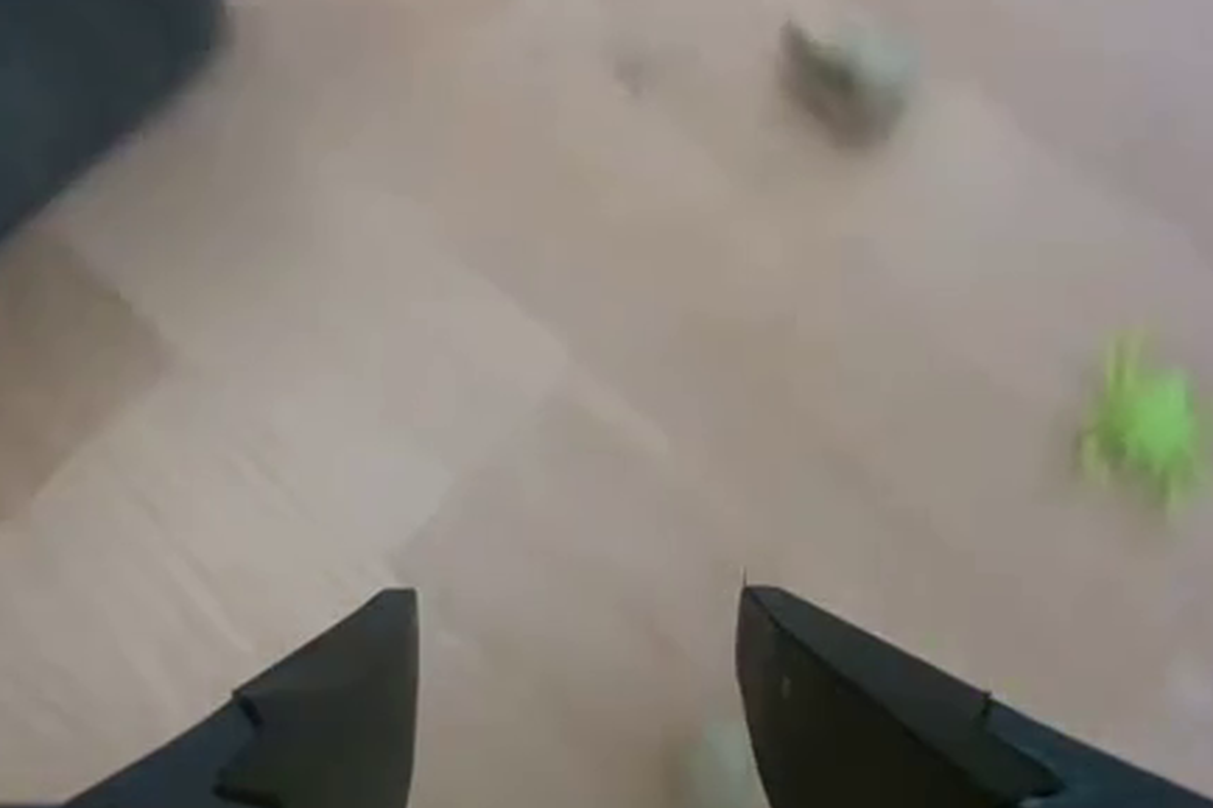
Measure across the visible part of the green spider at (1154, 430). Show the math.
Actual size: about 2.1 cm
Edges: (1100, 396), (1208, 465)
Apparent size = sqrt((1208 - 1100)^2 + (465 - 396)^2) = 128 px
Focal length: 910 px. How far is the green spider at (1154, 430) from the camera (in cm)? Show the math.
Depth = focal length * actual size / apparent size = 910 * 2.1 / 128 = 14.9 cm
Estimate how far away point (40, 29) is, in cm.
17.5
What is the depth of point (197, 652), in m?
0.146
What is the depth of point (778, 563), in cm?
15.2
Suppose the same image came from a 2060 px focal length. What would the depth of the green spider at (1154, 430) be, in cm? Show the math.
Depth = focal length * actual size / apparent size = 2060 * 2.1 / 128 = 33.8 cm
